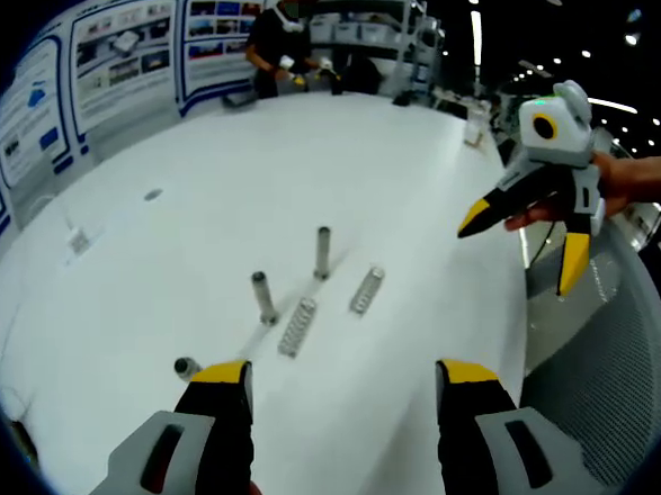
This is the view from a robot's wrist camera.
So how far away from us is the spot at pixel (x=175, y=366) in this picture? A rough figure will do.
4 inches, roughly.
Which one is closer up, the spot at pixel (x=335, y=133) or the spot at pixel (x=269, y=215)?
The nearer one is the spot at pixel (x=269, y=215).
Between the spot at pixel (x=383, y=62) and the spot at pixel (x=409, y=260), what's the distance? A rough figure will do.
About 98 inches apart.
The spot at pixel (x=256, y=135) is less than 9.1 inches from camera, true?
No
What's the straight distance from the spot at pixel (x=256, y=135) over to the spot at pixel (x=175, y=366)? A rough figure will do.
Just about 24 inches.
